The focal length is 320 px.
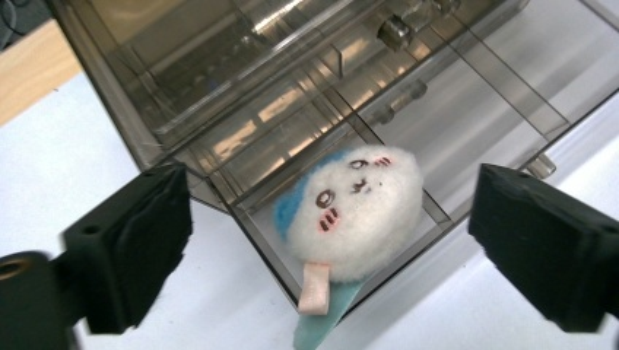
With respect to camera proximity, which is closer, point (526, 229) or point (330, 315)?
point (526, 229)

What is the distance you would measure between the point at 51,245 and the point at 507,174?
0.844 ft

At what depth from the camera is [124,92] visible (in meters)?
0.111

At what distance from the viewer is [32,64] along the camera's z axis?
0.900 ft

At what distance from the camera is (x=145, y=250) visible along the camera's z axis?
0.234ft

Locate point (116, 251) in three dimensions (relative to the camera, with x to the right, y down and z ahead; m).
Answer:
(-0.038, 0.015, 0.062)

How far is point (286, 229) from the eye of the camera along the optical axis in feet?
0.417

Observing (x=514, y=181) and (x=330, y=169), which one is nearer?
(x=514, y=181)

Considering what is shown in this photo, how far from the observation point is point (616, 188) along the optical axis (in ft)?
0.586

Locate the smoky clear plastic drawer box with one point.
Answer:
(292,110)

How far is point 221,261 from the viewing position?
0.191 metres

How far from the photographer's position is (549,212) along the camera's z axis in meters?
0.064

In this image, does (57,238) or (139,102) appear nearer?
(139,102)

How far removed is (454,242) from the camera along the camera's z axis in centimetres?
18.0

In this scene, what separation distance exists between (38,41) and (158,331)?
0.913 feet

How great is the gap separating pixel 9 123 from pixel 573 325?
0.335 metres

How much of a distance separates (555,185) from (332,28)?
16.4cm

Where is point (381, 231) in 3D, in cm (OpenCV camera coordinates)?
(2.5, 2.0, 11.1)
